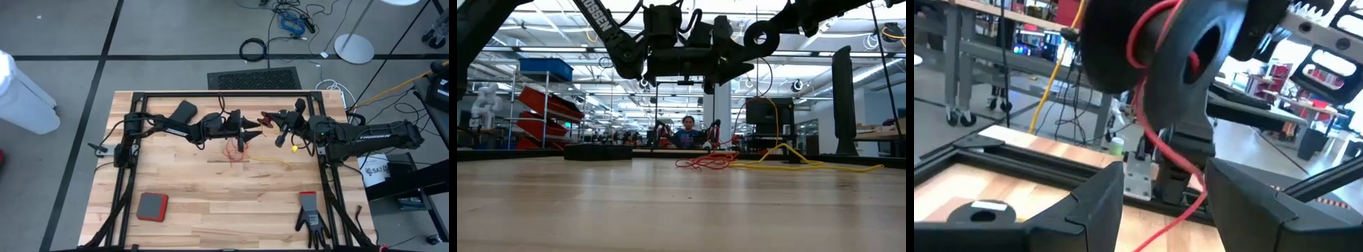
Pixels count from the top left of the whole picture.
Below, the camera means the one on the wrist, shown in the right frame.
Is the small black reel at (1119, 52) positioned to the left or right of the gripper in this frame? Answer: Left.
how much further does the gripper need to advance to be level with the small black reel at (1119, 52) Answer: ~0.6 inches.
